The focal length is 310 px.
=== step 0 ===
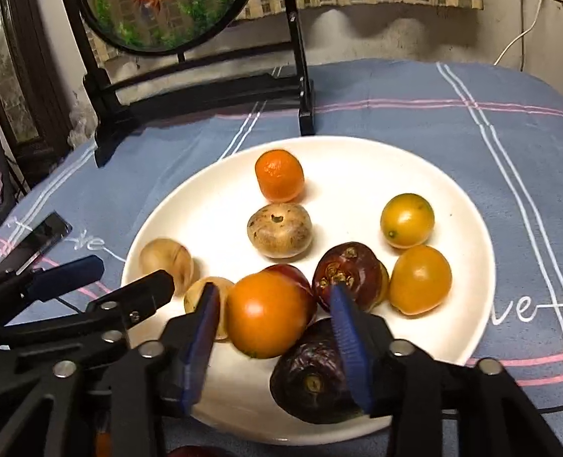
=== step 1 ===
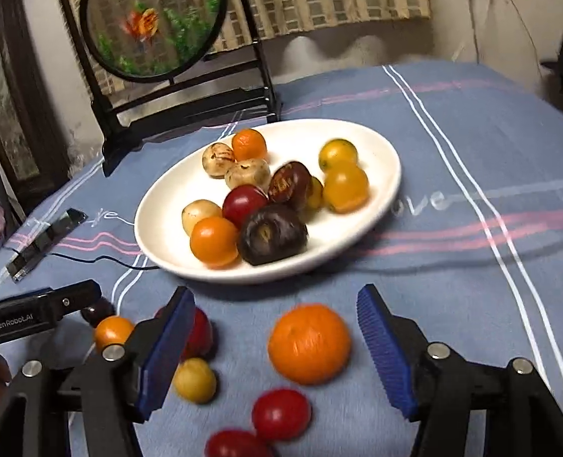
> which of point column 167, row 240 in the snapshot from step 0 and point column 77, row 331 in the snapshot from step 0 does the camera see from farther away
point column 167, row 240 in the snapshot from step 0
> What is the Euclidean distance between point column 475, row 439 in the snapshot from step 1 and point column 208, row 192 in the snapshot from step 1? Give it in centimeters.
33.2
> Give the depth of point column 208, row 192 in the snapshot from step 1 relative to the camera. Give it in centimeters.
34.2
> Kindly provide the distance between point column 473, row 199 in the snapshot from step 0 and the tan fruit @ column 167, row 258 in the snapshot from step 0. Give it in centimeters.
24.4
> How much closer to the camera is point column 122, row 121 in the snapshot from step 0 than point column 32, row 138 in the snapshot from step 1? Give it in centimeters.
68.4
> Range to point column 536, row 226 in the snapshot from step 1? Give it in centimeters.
17.2
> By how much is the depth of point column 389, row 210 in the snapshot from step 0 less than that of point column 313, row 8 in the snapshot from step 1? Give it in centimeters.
61.6
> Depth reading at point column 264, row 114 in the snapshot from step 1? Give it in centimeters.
53.5
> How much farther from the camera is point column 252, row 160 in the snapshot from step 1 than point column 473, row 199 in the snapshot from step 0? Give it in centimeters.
8.0
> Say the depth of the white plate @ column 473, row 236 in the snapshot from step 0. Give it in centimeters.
17.7
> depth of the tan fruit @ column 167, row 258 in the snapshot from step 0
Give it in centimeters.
20.2
